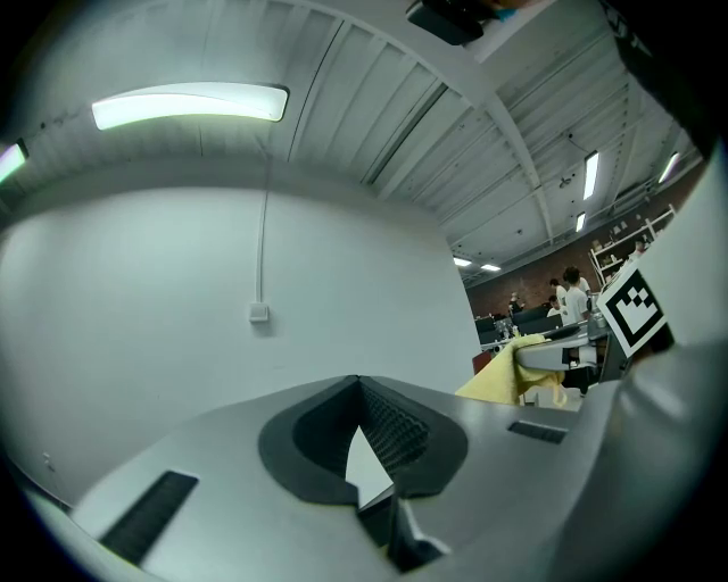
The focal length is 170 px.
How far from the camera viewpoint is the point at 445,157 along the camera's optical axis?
50.78 inches

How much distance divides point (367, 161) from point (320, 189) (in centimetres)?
53.1

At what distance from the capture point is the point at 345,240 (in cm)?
111.9

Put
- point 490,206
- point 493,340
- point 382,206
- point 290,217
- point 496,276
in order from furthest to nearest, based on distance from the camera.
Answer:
point 496,276 → point 493,340 → point 490,206 → point 382,206 → point 290,217

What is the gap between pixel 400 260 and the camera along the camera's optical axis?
1327 millimetres

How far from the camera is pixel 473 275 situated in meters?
4.78

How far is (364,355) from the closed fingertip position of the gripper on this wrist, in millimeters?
869

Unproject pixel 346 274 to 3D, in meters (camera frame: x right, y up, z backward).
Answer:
(-0.087, 0.111, -1.038)

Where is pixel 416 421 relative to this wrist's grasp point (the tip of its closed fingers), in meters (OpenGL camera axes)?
(0.016, -0.001, 0.049)

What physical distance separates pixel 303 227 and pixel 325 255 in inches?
8.91

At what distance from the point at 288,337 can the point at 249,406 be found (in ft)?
2.55

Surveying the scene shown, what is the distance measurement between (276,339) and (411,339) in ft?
2.74

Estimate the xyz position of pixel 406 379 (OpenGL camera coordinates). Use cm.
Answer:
(29.3, -55.2, -100.8)

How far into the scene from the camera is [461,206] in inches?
78.07

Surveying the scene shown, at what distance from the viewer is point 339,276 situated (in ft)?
3.30

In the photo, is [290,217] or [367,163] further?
[367,163]

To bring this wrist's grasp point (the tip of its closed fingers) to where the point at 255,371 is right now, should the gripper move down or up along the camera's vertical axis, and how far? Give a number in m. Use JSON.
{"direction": "down", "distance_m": 0.292}

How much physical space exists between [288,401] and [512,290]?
6118mm

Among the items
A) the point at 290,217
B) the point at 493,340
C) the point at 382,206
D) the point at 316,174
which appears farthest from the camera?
the point at 493,340

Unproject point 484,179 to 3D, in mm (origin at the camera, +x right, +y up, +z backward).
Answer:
(1441, 1331, -1535)

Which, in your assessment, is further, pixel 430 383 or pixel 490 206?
pixel 490 206

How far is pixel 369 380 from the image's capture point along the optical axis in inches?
3.93

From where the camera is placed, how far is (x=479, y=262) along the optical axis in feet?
12.80

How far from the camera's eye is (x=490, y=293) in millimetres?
4754

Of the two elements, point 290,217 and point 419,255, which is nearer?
point 290,217

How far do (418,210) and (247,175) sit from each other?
1668mm

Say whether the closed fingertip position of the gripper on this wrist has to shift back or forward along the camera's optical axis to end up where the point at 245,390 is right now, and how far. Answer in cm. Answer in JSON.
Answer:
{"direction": "forward", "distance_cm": 48.9}
